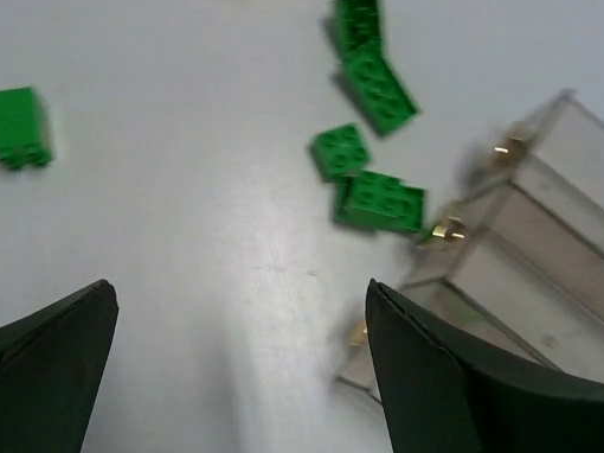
**Guess the length of the dark green brick @ (384,99). Answer in a sentence.**
Tip to tip, the dark green brick @ (384,99) measures about 6.3 centimetres.

**From where this photo was taken, how far away is the dark green brick @ (384,99)? Answer in a sentence.**
Seen from the camera, the dark green brick @ (384,99) lies at a depth of 34.4 centimetres.

